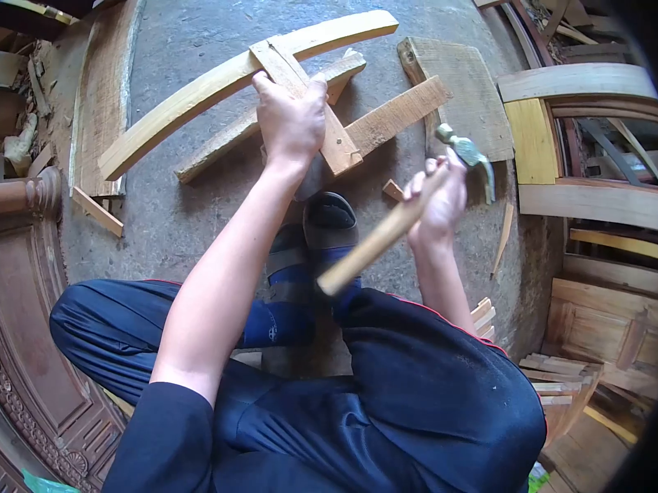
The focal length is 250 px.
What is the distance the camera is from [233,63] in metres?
0.253

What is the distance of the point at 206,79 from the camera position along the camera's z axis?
24.8 cm

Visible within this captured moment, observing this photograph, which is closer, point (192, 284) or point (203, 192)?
point (192, 284)

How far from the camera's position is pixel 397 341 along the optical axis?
0.238 metres

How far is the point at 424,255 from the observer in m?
0.300

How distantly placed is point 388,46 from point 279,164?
556mm

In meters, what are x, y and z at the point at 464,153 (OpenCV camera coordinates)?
(0.184, -0.123, 0.288)

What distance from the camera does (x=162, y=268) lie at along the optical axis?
487mm

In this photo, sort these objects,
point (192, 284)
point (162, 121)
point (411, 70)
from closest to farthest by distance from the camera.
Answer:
point (192, 284) < point (162, 121) < point (411, 70)

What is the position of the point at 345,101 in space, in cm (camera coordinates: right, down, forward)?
(4.4, -32.5, 50.3)

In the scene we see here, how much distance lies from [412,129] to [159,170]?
1.947 ft

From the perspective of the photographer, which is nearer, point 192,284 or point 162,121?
point 192,284

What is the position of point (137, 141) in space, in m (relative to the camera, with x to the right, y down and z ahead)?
(-0.248, -0.141, 0.242)

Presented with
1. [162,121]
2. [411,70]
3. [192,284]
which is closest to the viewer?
[192,284]

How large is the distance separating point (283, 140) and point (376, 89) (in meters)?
0.416

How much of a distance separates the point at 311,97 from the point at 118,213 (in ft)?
1.703

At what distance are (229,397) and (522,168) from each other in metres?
0.936

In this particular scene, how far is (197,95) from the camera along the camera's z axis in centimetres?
24.7

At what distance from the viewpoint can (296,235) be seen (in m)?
0.474

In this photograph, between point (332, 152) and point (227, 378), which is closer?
point (332, 152)

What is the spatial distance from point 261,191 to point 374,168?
0.368 metres

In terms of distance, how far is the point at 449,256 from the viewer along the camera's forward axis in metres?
0.286

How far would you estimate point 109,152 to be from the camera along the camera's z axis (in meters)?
0.232
